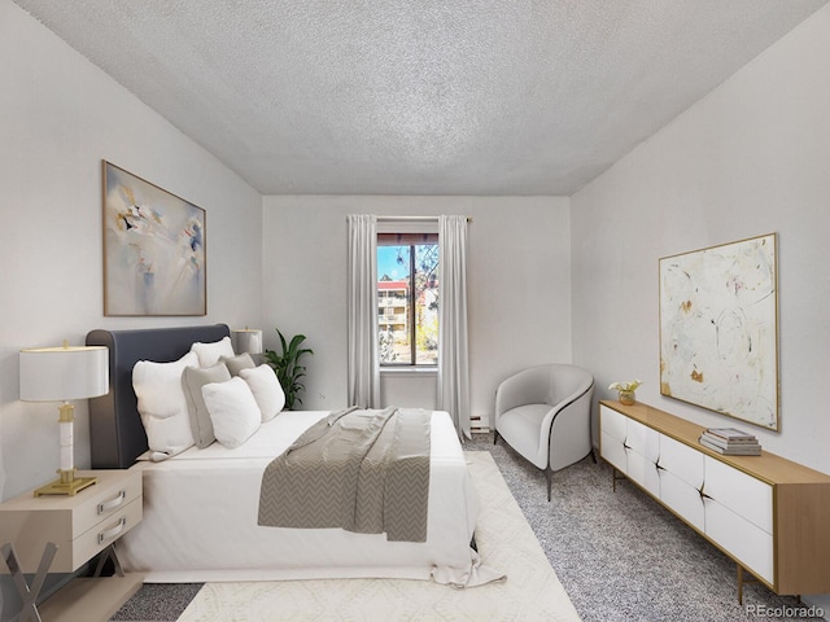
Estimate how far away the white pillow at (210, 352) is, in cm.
310.5
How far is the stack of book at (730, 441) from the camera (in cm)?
213.5
